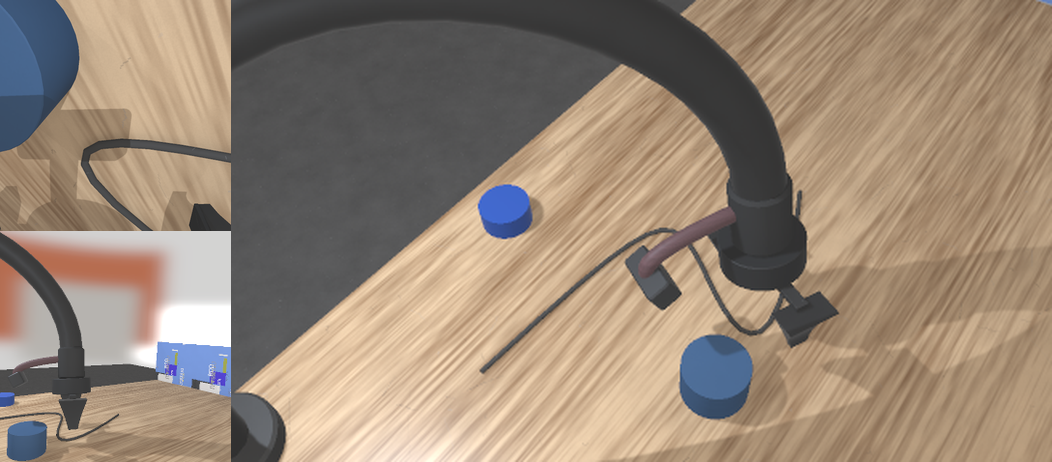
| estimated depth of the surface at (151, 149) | 112 mm |
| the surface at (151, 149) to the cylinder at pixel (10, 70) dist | 78 mm |
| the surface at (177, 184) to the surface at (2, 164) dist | 115 mm |
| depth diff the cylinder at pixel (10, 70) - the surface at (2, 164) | -79 mm |
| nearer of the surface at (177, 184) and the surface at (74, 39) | The surface at (74, 39) |
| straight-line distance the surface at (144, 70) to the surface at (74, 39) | 34 mm |
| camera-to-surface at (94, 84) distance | 104 mm |
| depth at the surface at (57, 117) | 116 mm |
